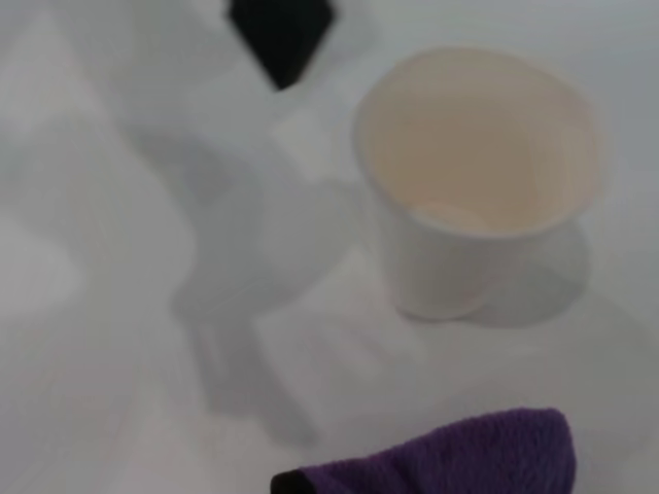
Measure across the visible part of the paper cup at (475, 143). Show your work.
Physical size ≈ 8.1 cm
Endpoints: (458, 48), (501, 283)
Size in the image = sqrt((501 - 458)^2 + (283 - 48)^2) = 239 px
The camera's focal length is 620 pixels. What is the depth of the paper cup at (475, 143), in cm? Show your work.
Distance from the camera = focal length * physical size / size in the image = 620 * 8.1 / 239 = 21.0 cm
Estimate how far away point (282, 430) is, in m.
0.231
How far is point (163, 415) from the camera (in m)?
0.233
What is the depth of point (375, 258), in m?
0.263
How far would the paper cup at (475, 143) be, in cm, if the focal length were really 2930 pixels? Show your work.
Distance from the camera = focal length * physical size / size in the image = 2930 * 8.1 / 239 = 99.3 cm
